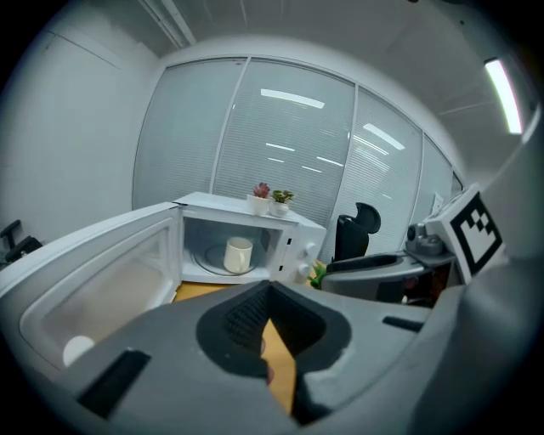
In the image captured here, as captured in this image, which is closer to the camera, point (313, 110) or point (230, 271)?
point (230, 271)

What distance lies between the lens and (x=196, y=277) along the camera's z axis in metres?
0.331

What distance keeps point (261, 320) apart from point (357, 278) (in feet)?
0.298

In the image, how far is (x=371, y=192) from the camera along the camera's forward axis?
1.042 metres

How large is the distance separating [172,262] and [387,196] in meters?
1.671

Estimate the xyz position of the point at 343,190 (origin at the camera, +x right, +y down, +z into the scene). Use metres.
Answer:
(0.640, -0.239, 1.037)

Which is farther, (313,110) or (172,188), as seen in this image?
(172,188)

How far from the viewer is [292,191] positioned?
1053 mm

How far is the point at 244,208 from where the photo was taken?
1.221 ft

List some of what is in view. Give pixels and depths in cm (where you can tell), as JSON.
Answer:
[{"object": "turntable", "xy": [212, 260], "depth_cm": 42.4}, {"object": "microwave", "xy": [289, 234], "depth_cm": 39.5}, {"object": "cup", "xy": [238, 254], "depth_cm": 36.2}, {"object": "open door", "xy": [102, 273]}]

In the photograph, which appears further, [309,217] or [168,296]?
[309,217]

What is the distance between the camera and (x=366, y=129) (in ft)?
3.011

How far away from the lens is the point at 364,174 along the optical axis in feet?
3.306

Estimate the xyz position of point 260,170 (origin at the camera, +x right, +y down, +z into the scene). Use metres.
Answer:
(-0.090, -0.390, 1.018)

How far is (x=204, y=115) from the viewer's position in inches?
35.22

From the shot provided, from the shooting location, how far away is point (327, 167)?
3.304 feet

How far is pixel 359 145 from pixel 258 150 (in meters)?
0.915

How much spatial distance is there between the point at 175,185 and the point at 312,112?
1.398m
